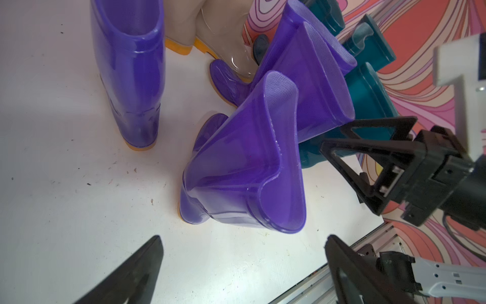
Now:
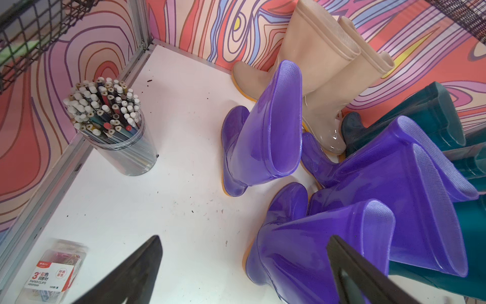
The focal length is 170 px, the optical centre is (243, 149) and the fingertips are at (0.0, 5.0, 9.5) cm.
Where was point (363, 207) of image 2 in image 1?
[264, 84]
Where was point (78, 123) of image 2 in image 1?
out of view
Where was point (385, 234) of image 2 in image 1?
[291, 111]
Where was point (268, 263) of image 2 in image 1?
[195, 190]
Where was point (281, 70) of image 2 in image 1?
out of view
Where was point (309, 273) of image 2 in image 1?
[239, 173]
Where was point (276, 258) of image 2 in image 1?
[204, 181]
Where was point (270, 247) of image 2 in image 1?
[196, 175]
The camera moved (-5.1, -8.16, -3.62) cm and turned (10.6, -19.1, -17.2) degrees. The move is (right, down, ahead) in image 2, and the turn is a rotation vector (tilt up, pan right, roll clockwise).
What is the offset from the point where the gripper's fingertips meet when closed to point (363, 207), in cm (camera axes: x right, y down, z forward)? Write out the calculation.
Same point in image 1: (264, 84)
Lens distortion: small, but non-square pixels can throw off triangulation
Depth by eye: about 19.7 cm
Right of the camera: about 13.9 cm
Down from the camera: about 6.3 cm
Offset = (right, down, depth) - fingertips = (13.9, 6.3, 19.7) - (0.0, 5.0, 9.5) = (13.9, 1.3, 10.2) cm
Between the fingers? no
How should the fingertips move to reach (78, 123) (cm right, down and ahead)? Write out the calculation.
Same point in image 1: out of view, so can't triangulate
Depth by eye: about 20.8 cm
Right of the camera: about -20.3 cm
Down from the camera: about -3.0 cm
Offset = (right, down, depth) - fingertips = (-20.3, -3.0, 20.8) - (0.0, 5.0, 9.5) = (-20.3, -8.0, 11.3) cm
Between the fingers? no
